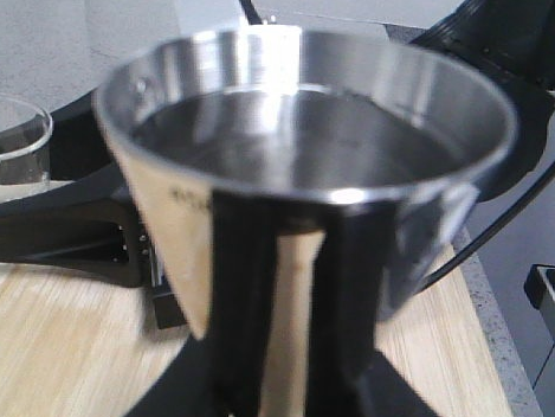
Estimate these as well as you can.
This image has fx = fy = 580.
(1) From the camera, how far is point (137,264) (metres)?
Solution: Roughly 0.243 metres
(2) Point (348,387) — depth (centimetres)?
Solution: Roughly 7.9 centimetres
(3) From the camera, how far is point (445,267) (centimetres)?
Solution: Roughly 26.4 centimetres
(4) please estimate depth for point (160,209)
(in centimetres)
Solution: Roughly 6.5 centimetres
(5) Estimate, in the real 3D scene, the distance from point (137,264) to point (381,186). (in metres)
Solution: Roughly 0.167 metres
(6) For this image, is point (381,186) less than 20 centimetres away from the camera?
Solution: Yes
